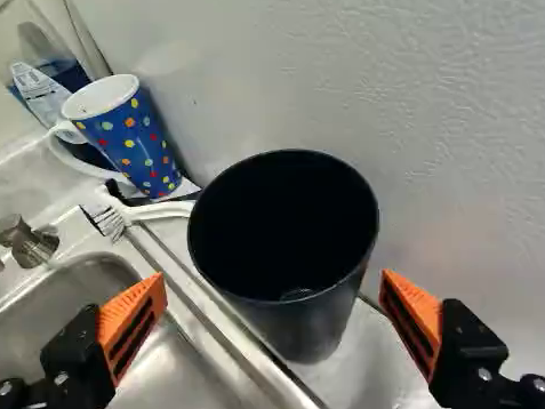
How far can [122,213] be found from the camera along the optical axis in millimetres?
339

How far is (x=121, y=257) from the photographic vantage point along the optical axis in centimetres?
33.7

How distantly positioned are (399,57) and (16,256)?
466 mm

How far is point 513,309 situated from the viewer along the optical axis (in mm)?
144

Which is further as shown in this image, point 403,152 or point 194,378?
point 194,378

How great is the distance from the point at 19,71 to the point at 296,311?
399 mm

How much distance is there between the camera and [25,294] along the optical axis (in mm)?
325

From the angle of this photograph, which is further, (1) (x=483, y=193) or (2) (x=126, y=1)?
(2) (x=126, y=1)

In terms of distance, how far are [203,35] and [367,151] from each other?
135 millimetres

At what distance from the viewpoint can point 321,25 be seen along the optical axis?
124 mm

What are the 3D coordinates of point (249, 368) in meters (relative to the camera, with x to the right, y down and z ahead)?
(-0.020, 0.146, 0.235)

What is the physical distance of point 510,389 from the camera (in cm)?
10.0

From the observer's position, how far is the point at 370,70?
121mm

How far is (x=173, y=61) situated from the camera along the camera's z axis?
0.790 ft

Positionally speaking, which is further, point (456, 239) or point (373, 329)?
point (373, 329)

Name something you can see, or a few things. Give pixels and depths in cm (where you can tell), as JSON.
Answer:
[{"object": "white brush", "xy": [159, 213], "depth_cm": 34.5}, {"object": "clear bottle", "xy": [23, 35]}, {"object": "dotted blue mug", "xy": [136, 149], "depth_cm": 32.5}, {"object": "black cup", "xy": [294, 325], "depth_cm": 12.2}]

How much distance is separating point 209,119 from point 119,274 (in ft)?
0.76

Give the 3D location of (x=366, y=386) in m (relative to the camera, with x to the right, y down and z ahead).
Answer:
(0.076, 0.148, 0.214)
